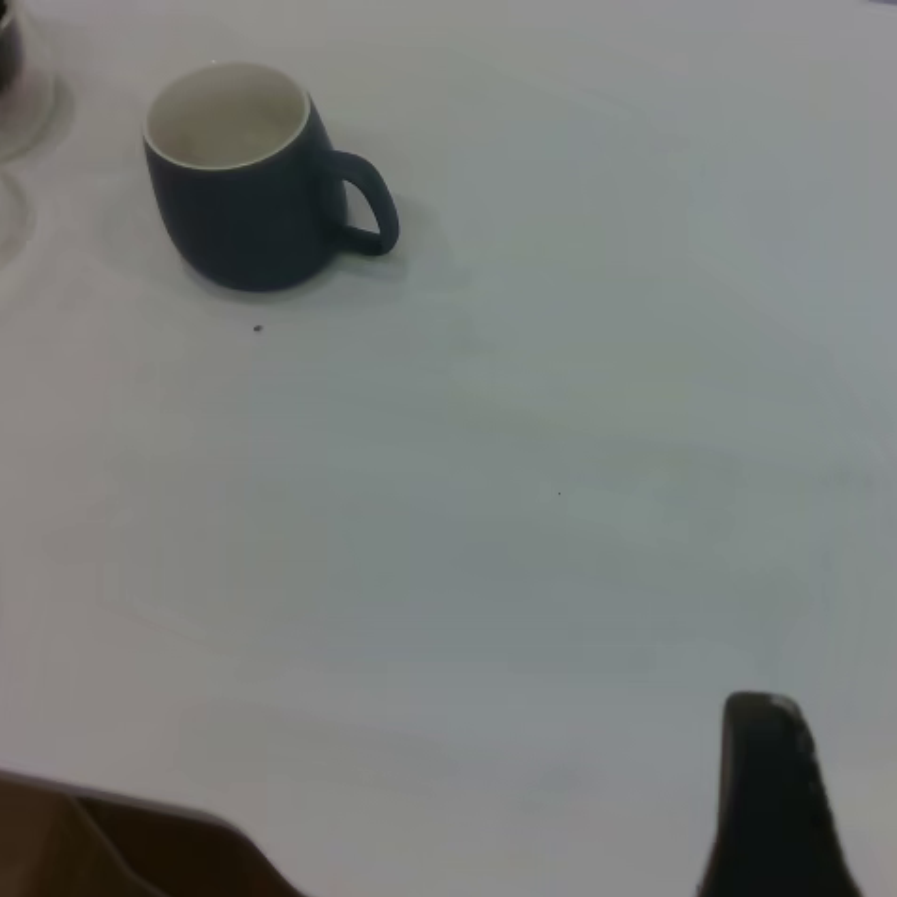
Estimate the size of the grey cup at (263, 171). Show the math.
Actual size ~ 11.2 cm
Opposite edges: (225, 64), (304, 283)
Size in pixels = sqrt((304 - 225)**2 + (283 - 64)**2) = 233 px
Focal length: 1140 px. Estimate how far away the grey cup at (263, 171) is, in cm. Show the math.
Depth = focal length * actual size / size in pixels = 1140 * 11.2 / 233 = 54.8 cm
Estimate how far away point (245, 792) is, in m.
0.47
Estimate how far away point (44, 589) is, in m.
0.52
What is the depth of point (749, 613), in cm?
50.8
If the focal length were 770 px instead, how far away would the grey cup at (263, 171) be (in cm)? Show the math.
Depth = focal length * actual size / size in pixels = 770 * 11.2 / 233 = 37.0 cm
